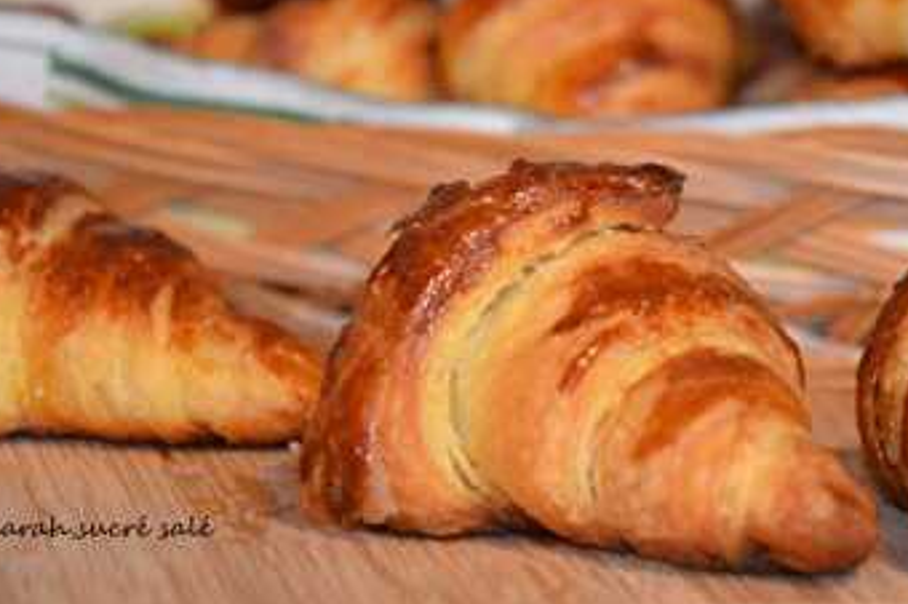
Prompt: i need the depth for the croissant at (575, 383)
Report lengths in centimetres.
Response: 47.6 centimetres

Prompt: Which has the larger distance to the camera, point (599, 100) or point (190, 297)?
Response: Point (599, 100)

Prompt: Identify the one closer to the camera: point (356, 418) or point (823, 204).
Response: Point (356, 418)

